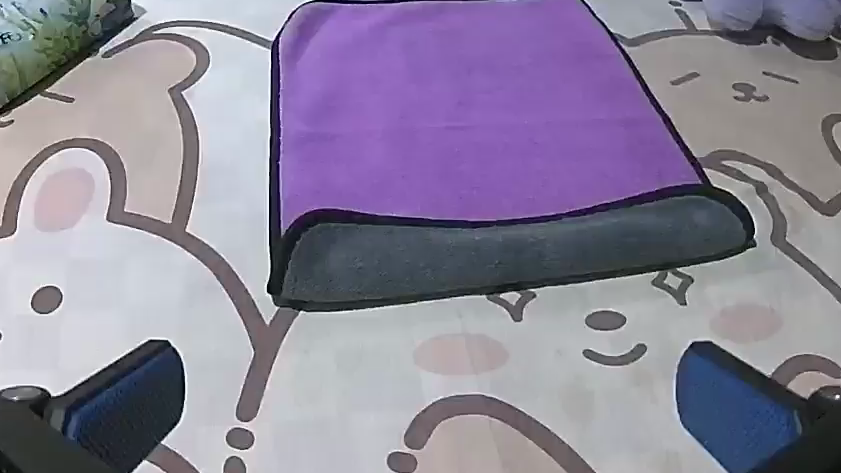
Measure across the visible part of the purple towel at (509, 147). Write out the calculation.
Actual span: about 29.1 cm
Opposite edges: (273, 157), (680, 140)
Apparent span = sqrt((680 - 273)^2 + (157 - 140)^2) = 407 px
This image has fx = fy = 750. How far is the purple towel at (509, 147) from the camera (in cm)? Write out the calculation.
Depth = focal length * actual span / apparent span = 750 * 29.1 / 407 = 53.6 cm
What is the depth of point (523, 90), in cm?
56.4
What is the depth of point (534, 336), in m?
0.396
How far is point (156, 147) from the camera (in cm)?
49.7
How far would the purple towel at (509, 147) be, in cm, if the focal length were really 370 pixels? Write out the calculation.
Depth = focal length * actual span / apparent span = 370 * 29.1 / 407 = 26.5 cm
